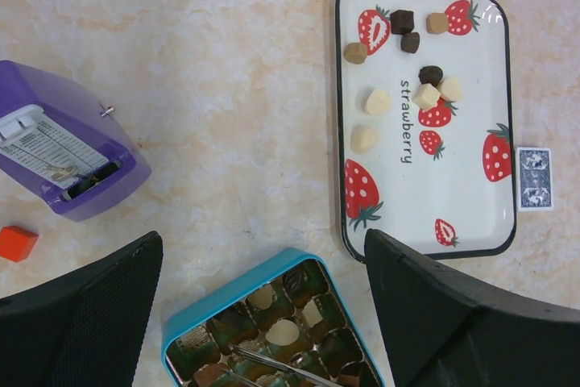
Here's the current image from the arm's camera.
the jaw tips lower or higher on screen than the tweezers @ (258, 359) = higher
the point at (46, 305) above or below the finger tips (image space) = below
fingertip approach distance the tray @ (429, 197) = 209 mm
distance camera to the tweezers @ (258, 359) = 373 mm
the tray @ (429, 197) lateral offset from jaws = right by 218 mm
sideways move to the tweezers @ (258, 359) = left by 5 mm
